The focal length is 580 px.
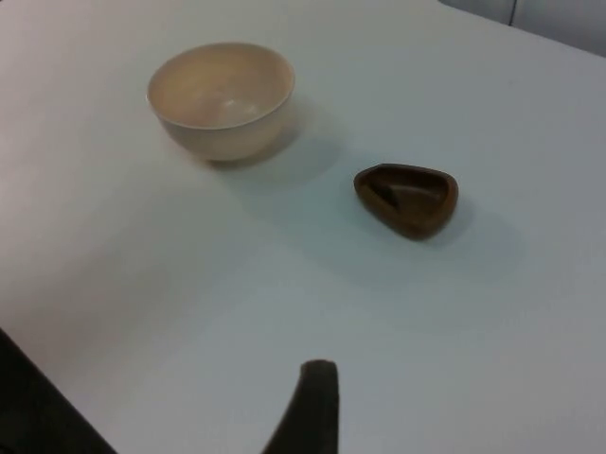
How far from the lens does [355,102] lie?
2.130 feet

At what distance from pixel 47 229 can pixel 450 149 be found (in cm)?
39.9

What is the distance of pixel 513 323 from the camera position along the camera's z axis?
0.451 metres

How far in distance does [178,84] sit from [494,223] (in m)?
0.347

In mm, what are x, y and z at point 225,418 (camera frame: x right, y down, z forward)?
(-54, 125, 412)

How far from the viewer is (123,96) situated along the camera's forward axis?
67.7 cm

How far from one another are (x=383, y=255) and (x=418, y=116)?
0.662 feet

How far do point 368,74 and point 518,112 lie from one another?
17.5cm

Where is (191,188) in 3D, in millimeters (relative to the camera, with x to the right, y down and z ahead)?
(-109, -54, 570)

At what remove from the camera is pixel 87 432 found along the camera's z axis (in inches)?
16.24

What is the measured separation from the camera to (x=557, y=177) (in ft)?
1.819

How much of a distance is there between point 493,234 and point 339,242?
13.6 cm

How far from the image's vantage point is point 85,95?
0.684m

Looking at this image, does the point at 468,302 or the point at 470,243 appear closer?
the point at 468,302

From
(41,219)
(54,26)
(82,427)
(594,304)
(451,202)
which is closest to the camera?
(82,427)

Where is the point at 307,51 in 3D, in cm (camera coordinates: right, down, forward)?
(0.7, -24.0, 72.3)

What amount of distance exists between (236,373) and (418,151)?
11.73 inches

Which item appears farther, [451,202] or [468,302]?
[451,202]

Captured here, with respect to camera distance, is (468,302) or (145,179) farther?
(145,179)

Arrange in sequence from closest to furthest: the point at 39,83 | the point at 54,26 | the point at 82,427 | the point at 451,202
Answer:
the point at 82,427
the point at 451,202
the point at 39,83
the point at 54,26

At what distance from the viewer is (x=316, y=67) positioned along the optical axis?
0.699m

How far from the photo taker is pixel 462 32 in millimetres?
733

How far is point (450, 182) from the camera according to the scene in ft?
1.701
